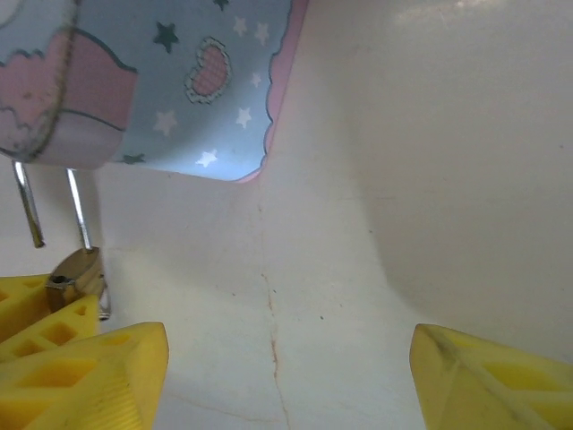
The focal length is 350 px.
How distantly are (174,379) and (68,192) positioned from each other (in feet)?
0.403

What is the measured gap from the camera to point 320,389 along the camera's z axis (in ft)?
0.379

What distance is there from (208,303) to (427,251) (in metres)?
0.087

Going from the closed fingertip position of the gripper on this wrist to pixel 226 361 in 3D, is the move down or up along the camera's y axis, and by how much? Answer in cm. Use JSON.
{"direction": "down", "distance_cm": 2.4}

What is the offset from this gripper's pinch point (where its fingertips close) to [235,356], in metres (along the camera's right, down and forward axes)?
(-0.020, 0.021, 0.041)

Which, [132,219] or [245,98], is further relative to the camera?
[132,219]

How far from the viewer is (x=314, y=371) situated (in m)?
0.117

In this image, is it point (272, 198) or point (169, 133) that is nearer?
point (169, 133)

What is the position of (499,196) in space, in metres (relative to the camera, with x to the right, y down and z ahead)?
(0.055, -0.005, 0.089)

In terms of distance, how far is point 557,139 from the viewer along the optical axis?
0.083 metres

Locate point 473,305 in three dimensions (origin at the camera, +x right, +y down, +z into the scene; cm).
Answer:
(5.0, 2.4, 9.2)

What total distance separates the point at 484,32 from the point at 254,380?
0.132m

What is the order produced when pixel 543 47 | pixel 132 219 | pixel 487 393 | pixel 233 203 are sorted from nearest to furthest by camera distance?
pixel 487 393, pixel 543 47, pixel 233 203, pixel 132 219

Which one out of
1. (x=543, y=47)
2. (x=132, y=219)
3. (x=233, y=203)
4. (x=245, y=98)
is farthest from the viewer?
(x=132, y=219)

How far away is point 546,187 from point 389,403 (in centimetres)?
7.3

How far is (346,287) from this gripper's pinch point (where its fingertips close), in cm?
2.7

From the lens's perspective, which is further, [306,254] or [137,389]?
[306,254]

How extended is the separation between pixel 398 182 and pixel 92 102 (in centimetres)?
8.0

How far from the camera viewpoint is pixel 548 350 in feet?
0.275

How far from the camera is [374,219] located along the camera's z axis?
10.7 cm

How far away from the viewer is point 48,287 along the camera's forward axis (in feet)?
0.481

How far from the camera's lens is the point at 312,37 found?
11.8cm

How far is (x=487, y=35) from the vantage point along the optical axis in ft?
0.298

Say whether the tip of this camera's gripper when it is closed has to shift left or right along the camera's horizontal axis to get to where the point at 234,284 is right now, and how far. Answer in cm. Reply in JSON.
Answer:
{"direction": "left", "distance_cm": 2.1}

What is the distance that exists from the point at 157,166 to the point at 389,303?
7.7 centimetres

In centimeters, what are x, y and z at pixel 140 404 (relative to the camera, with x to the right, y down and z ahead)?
(-3.3, 4.3, 7.9)

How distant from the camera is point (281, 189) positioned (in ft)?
0.408
